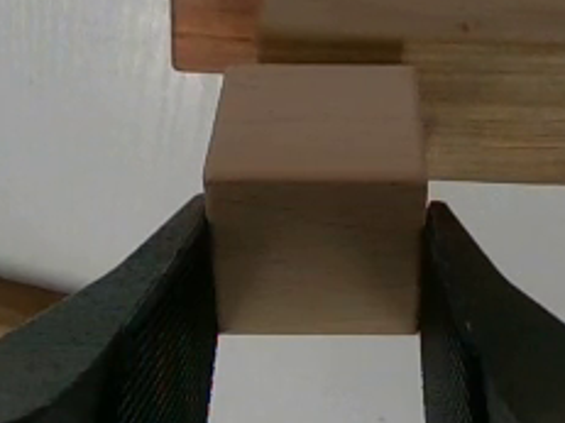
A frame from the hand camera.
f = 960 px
Q: What's the camera's distance to the pale block at (316, 169)? I need it in millimeters. A rough figure will do. Just the number.
A: 124
Q: How wide must the gripper open to fit around the pale block at (316, 169)? I need it in millimeters. A rough figure will do. Just the number.
A: 29
